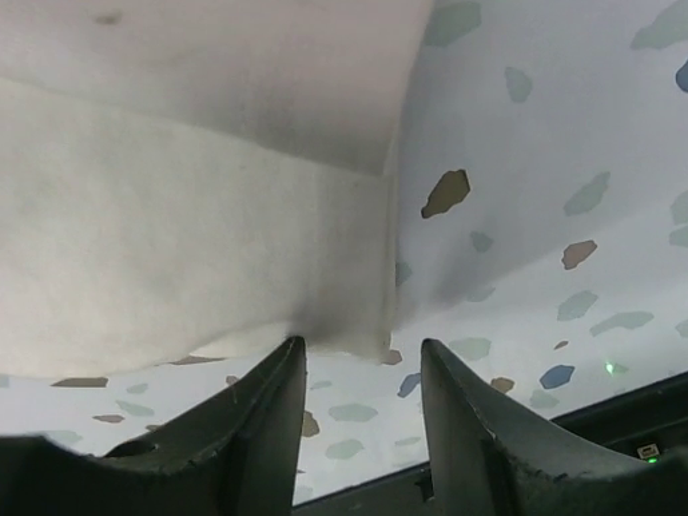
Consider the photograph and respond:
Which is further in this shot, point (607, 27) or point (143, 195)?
point (143, 195)

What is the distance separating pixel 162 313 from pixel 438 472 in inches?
3.44

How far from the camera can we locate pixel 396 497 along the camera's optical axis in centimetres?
25.2

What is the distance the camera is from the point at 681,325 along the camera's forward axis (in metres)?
0.167

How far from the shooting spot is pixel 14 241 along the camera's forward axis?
0.128 meters

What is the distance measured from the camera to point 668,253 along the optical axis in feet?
0.467

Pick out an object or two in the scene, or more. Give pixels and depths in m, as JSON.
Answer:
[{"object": "cloth", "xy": [344, 321], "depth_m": 0.155}]

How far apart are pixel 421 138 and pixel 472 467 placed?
68mm

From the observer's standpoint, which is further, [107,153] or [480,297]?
[480,297]

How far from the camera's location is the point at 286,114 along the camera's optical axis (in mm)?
108

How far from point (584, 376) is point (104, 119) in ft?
0.565

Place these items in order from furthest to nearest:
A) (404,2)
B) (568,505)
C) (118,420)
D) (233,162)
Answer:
(118,420)
(233,162)
(404,2)
(568,505)

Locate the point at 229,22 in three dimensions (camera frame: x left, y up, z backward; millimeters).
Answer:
(20, 41, -96)

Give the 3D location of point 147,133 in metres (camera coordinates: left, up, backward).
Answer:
(0.040, 0.025, -0.110)

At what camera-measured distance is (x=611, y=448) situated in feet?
0.656

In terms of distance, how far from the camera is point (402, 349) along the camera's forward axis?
169 millimetres

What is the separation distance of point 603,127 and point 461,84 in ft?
0.114

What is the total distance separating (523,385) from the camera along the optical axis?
7.44 inches
